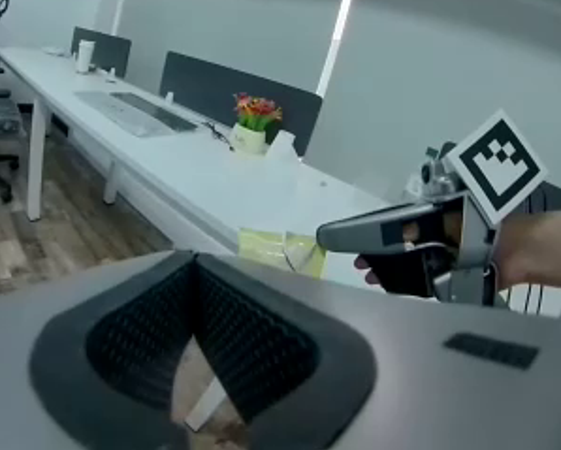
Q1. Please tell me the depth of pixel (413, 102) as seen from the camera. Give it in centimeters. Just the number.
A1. 107.2

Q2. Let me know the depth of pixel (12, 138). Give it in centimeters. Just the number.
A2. 97.5

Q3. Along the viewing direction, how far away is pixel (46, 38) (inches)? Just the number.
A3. 63.2

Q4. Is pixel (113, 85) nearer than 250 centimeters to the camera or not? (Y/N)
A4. Y

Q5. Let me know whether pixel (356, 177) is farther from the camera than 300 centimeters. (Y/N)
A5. N

